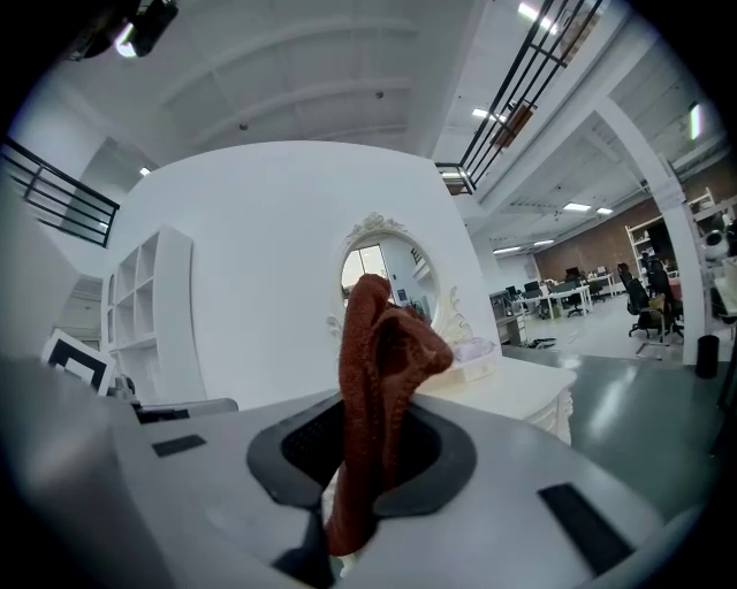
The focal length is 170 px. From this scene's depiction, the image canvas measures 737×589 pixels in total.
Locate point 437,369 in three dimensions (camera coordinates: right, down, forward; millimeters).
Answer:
(30, 33, 73)

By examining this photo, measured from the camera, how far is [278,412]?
65 mm

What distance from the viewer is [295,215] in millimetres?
578

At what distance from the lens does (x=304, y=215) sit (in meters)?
0.582

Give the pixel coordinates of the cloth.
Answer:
(379, 345)

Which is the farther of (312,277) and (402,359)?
(312,277)

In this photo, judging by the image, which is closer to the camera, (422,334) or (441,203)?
(422,334)

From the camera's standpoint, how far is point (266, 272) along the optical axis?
0.536 meters

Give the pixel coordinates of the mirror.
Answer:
(379, 264)

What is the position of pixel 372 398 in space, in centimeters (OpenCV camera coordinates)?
(0.1, 5.1, 7.9)

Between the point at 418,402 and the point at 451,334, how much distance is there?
1.780 feet

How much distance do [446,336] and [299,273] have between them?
53.3 centimetres

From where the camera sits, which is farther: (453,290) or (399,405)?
(453,290)

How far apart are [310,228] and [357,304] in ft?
1.908

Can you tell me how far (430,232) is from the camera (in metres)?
0.616

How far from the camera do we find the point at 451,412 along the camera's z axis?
6.3 centimetres

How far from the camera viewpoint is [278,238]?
1.828 feet

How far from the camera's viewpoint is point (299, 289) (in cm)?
54.6

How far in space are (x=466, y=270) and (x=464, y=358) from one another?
322 millimetres
